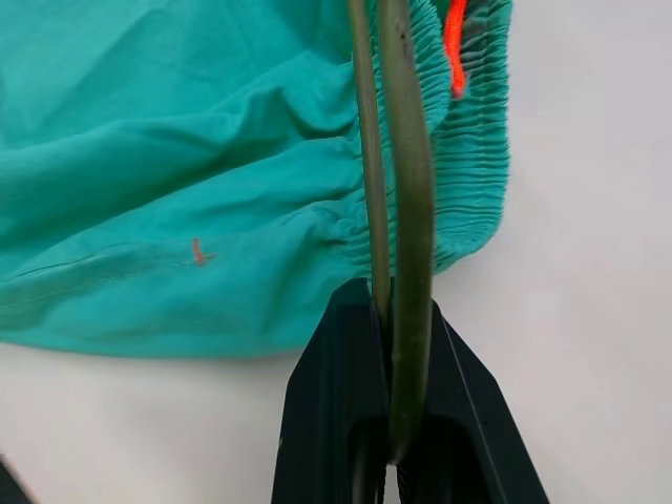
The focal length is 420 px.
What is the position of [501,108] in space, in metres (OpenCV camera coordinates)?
(0.045, -0.038, 0.111)

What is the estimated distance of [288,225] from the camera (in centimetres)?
11.9

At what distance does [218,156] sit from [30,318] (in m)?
0.087

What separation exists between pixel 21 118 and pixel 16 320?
88 mm

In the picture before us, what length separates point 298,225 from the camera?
0.384 feet

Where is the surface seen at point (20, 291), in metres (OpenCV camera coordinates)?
(-0.107, 0.014, 0.141)

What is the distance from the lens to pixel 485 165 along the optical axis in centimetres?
11.1

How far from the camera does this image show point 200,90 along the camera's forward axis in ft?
0.548

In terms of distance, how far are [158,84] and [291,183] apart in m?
0.083

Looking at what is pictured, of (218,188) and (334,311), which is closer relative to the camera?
(334,311)

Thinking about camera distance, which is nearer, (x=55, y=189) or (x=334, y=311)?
(x=334, y=311)

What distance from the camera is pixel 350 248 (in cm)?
11.0

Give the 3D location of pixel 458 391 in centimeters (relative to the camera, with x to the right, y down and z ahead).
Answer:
(1.9, 2.0, 6.1)

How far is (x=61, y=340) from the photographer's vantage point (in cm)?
14.3

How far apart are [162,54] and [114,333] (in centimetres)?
11.6

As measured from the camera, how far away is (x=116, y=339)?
137 mm

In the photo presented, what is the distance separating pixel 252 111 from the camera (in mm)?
149

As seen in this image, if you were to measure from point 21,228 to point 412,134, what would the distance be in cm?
15.4

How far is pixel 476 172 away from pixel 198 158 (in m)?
0.094

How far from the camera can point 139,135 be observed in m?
0.142

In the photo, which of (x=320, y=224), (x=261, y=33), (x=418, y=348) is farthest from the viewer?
(x=261, y=33)

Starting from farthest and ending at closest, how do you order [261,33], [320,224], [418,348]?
[261,33]
[320,224]
[418,348]
